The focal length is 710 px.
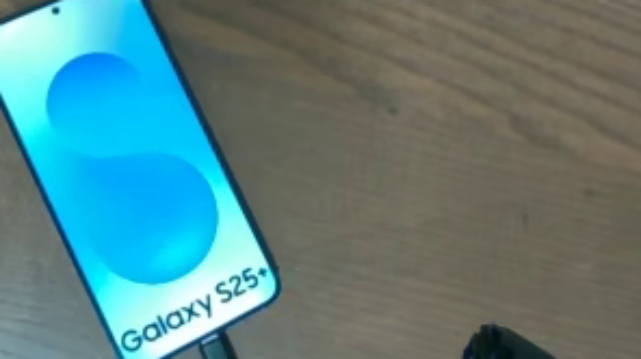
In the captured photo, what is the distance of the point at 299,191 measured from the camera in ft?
1.068

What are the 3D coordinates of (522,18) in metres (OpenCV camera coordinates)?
(0.101, -0.083, 0.373)

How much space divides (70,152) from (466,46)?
0.200 m

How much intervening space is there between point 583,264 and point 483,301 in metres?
0.057

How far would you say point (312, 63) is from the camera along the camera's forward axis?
1.091ft

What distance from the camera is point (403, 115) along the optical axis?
0.346 meters

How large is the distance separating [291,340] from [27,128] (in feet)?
0.483

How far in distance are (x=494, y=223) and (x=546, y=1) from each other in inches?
4.71

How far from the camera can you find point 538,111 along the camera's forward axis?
371 millimetres

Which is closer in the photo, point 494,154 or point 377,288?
point 377,288

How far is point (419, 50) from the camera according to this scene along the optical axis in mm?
352

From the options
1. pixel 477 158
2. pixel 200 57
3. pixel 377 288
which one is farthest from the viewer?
pixel 477 158

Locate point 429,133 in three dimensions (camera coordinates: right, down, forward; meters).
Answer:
(0.051, -0.023, 0.350)

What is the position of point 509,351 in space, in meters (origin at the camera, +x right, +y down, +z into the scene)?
(0.023, 0.021, 0.094)

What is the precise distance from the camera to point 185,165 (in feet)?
0.979

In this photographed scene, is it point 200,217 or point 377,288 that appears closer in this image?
point 200,217

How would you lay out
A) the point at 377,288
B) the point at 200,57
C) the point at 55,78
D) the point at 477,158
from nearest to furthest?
the point at 55,78 → the point at 200,57 → the point at 377,288 → the point at 477,158

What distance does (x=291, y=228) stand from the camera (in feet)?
1.059

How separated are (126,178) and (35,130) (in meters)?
0.043

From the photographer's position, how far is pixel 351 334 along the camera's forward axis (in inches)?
12.96

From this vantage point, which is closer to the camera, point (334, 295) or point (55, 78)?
point (55, 78)

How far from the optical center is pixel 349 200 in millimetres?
334

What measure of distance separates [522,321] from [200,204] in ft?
0.544
